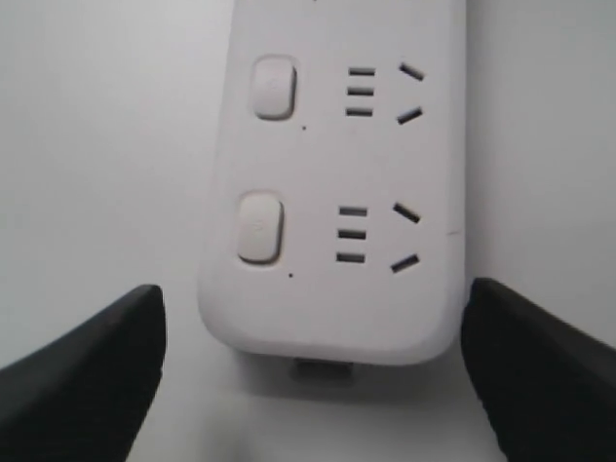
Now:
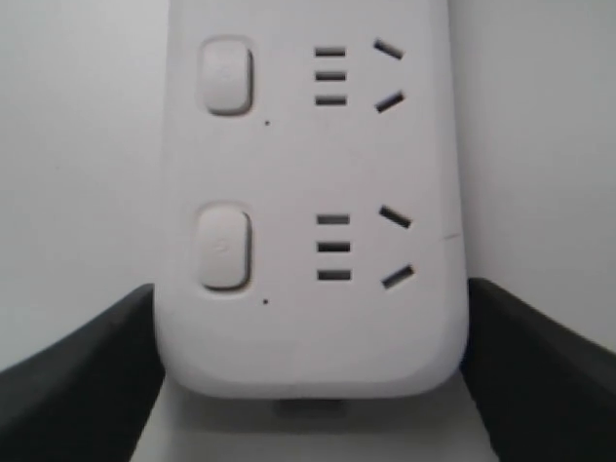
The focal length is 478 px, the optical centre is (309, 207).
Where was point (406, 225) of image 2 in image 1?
[416, 221]
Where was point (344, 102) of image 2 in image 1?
[370, 114]
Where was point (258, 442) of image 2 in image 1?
[276, 404]
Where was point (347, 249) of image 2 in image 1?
[363, 236]
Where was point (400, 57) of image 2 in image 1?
[421, 78]
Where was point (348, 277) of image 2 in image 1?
[362, 260]
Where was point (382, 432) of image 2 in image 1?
[386, 406]
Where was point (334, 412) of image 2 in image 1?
[344, 385]
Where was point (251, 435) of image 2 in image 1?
[271, 397]
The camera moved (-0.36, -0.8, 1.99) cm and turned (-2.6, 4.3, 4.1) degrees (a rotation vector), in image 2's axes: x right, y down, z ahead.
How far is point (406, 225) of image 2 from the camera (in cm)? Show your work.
In image 1: (416, 221)
Lens distortion: small
Without the rotation = (416, 221) rotated by (2.6, -4.3, -4.1) degrees = (379, 193)
Parallax in y = 193 − 225 = -32 px
Pixels from centre = 193 − 207 = -14 px
Depth = (focal length × move down − pixels from centre × move ahead) / parallax = (478 × (-0.8) − (-14) × 1.99) / (-32) = (-382.4 − (-27.86)) / (-32) = -354.54 / (-32) = 11.1 cm
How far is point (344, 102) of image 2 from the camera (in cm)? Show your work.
In image 1: (370, 114)
Lens distortion: small
Without the rotation = (370, 114) rotated by (2.6, -4.3, -4.1) degrees = (327, 89)
Parallax in x = 327 − 344 = -17 px
Pixels from centre = 327 − 309 = 18 px
Depth = (focal length × move right − pixels from centre × move ahead) / parallax = (478 × (-0.36) − 18 × 1.99) / (-17) = (-172.08 − 35.82) / (-17) = -207.9 / (-17) = 12.2 cm
